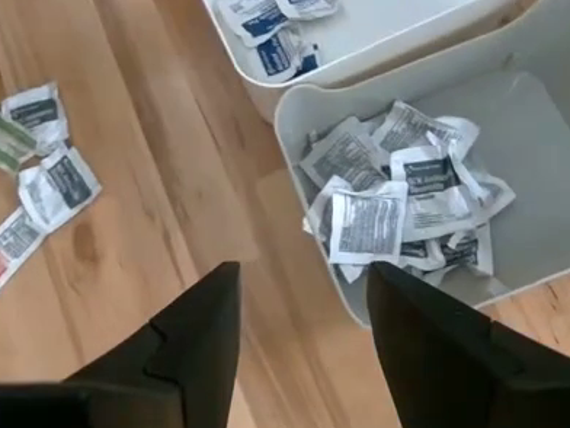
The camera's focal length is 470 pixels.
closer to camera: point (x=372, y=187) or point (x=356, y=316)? point (x=356, y=316)
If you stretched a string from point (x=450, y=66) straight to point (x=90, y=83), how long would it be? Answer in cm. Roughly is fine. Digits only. 25
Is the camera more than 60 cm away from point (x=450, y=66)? No
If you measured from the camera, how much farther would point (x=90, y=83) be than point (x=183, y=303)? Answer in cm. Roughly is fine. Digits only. 26
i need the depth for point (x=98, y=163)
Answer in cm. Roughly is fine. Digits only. 33
